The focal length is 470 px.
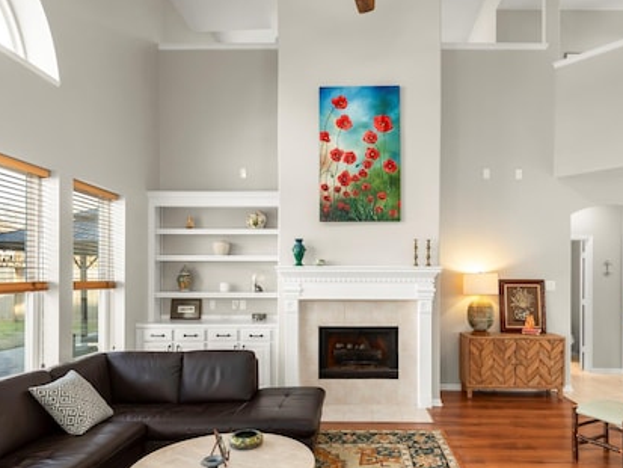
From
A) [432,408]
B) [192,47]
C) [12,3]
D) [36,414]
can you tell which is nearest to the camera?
[36,414]

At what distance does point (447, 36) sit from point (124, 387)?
22.2 ft

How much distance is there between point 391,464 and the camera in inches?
129

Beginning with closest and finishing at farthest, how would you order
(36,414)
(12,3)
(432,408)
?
(36,414) → (12,3) → (432,408)

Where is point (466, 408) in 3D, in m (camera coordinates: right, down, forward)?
(1.63, 1.82, 4.69)

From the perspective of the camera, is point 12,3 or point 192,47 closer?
point 12,3

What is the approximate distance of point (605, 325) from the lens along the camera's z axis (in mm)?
6333

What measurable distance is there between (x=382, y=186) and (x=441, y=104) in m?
1.45

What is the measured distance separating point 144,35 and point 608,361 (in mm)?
7284

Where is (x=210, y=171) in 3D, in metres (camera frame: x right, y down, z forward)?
(-1.20, -0.74, 5.89)

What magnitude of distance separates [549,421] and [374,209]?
270 cm

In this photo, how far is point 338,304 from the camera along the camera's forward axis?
506 centimetres

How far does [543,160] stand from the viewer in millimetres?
5558

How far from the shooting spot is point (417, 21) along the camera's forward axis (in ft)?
16.7

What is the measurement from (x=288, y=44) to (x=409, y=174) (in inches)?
74.6

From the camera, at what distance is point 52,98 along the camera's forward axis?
3.86 meters

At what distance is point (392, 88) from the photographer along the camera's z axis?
5.07 meters

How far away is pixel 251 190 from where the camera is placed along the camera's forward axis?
5765 mm

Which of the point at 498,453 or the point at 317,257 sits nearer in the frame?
the point at 498,453

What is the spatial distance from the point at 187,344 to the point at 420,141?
131 inches

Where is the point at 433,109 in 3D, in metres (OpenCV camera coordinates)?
(1.32, -1.32, 5.04)

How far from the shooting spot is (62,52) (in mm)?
4010

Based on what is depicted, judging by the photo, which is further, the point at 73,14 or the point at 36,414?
the point at 73,14
